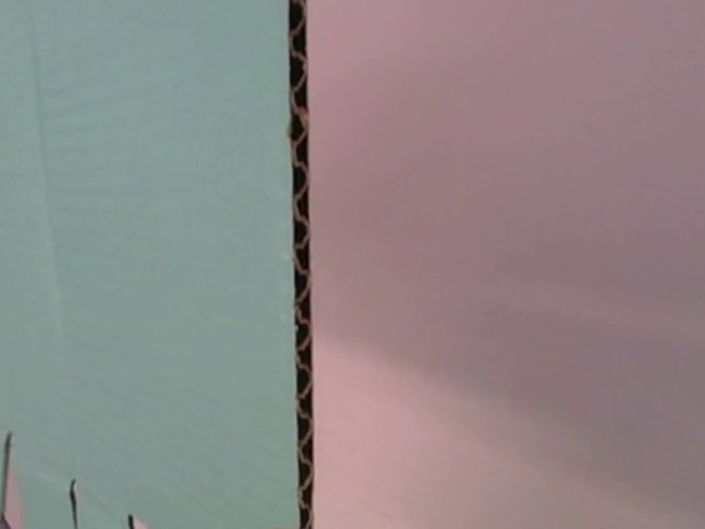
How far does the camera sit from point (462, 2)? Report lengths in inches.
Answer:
19.6 inches.
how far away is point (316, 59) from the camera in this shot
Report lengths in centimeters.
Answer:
It's about 61.7 centimeters away.
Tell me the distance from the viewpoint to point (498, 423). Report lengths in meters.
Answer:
It's roughly 0.323 meters from the lens.
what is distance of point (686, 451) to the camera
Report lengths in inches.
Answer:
Estimated at 10.3 inches.
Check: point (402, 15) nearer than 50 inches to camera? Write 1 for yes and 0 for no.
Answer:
1
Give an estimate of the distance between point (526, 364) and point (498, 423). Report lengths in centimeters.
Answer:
Straight line: 3.1 centimeters.
